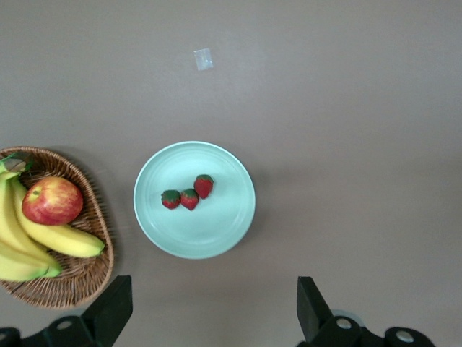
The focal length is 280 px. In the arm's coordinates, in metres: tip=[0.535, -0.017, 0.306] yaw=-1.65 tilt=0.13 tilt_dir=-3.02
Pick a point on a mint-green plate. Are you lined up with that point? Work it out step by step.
Mint-green plate: pixel (201, 233)
Where the gripper would land: (221, 173)
Offset right in the picture: about -0.039 m
Offset up in the picture: about -0.105 m
Picture right, in the arm's axes = (cos(yaw), sin(yaw)) = (cos(-1.65), sin(-1.65)) = (-0.079, -0.997)
Picture up, in the arm's axes = (-sin(yaw), cos(yaw)) = (0.997, -0.079)
Move = offset right * picture right + offset up * picture up = -0.039 * (-0.079, -0.997) + (-0.105) * (0.997, -0.079) = (-0.102, 0.047) m
New position = tip + move = (0.535, -0.017) + (-0.102, 0.047) = (0.433, 0.030) m
Distance to move = sqrt((-0.102)^2 + 0.047^2) = 0.112 m
Lined up (within 0.02 m)? 0.112 >= 0.02, so no
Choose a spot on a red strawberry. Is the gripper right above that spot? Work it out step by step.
Red strawberry: pixel (204, 182)
Where the gripper would land: (221, 173)
Offset right in the picture: about -0.026 m
Offset up in the picture: about -0.008 m
Picture right, in the arm's axes = (cos(yaw), sin(yaw)) = (cos(-1.65), sin(-1.65)) = (-0.079, -0.997)
Picture up, in the arm's axes = (-sin(yaw), cos(yaw)) = (0.997, -0.079)
Move = offset right * picture right + offset up * picture up = -0.026 * (-0.079, -0.997) + (-0.008) * (0.997, -0.079) = (-0.006, 0.027) m
New position = tip + move = (0.535, -0.017) + (-0.006, 0.027) = (0.529, 0.010) m
Distance to move = sqrt((-0.006)^2 + 0.027^2) = 0.028 m
Lined up (within 0.02 m)? 0.028 >= 0.02, so no
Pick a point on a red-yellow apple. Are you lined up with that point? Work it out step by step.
Red-yellow apple: pixel (53, 202)
Where the gripper would land: (221, 173)
Offset right in the picture: about -0.243 m
Offset up in the picture: about -0.022 m
Picture right, in the arm's axes = (cos(yaw), sin(yaw)) = (cos(-1.65), sin(-1.65)) = (-0.079, -0.997)
Picture up, in the arm's axes = (-sin(yaw), cos(yaw)) = (0.997, -0.079)
Move = offset right * picture right + offset up * picture up = -0.243 * (-0.079, -0.997) + (-0.022) * (0.997, -0.079) = (-0.003, 0.244) m
New position = tip + move = (0.535, -0.017) + (-0.003, 0.244) = (0.532, 0.227) m
Distance to move = sqrt((-0.003)^2 + 0.244^2) = 0.244 m
Lined up (within 0.02 m)? 0.244 >= 0.02, so no
